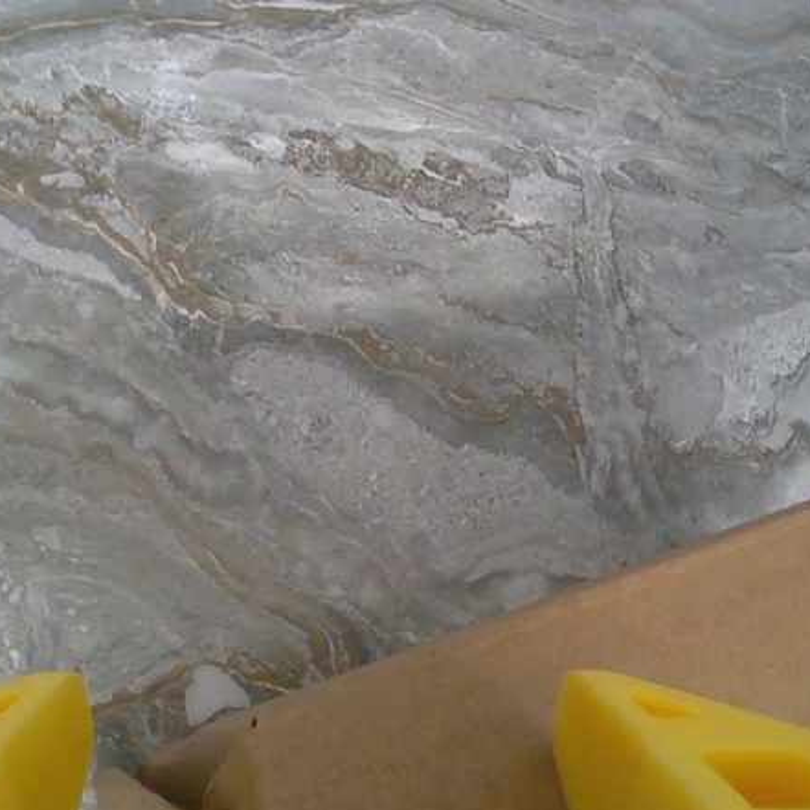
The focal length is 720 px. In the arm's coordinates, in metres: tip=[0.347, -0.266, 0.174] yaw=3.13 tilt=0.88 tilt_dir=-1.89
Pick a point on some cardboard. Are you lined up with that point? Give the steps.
Cardboard: at (406, 766)
Spot straight below the gripper: (308, 713)
Error right in the image: about 0.012 m
Error up in the image: about -0.007 m
Image right, in the arm's axes = (cos(yaw), sin(yaw)) = (cos(3.13), sin(3.13)) = (-1.000, 0.012)
Image up, in the arm's axes = (-sin(yaw), cos(yaw)) = (-0.012, -1.000)
Move = error right * image right + error up * image up = 0.012 * (-1.000, 0.012) + (-0.007) * (-0.012, -1.000) = (-0.012, 0.007) m
Goal = tip + move = (0.347, -0.266) + (-0.012, 0.007) = (0.335, -0.259) m
Distance to move = sqrt((-0.012)^2 + 0.007^2) = 0.014 m
Lined up (within 0.02 m)? 0.014 < 0.02, so yes
